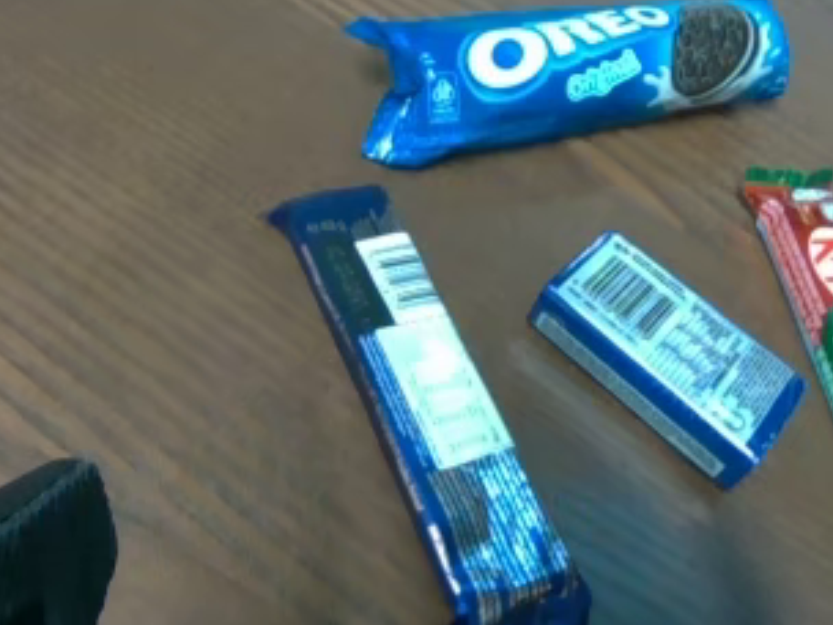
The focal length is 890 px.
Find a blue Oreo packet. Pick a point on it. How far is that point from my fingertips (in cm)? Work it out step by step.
Where the fingertips would meet: at (504, 514), depth ≈ 9.5 cm
Blue Oreo packet: at (538, 75), depth ≈ 30.1 cm
Ahead = object depth − fingertip depth = 30.1 − 9.5 = 20.6 cm
Right of the fingertips ≈ 0.9 cm
Down from the fingertips ≈ -7.6 cm
Straight-line distance = √(ahead² + right² + down²) = √(20.6² + 0.9² + (-7.6)²) = 22.0 cm
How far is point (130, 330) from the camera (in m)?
0.236
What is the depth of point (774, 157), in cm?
36.8
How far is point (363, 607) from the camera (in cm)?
20.9
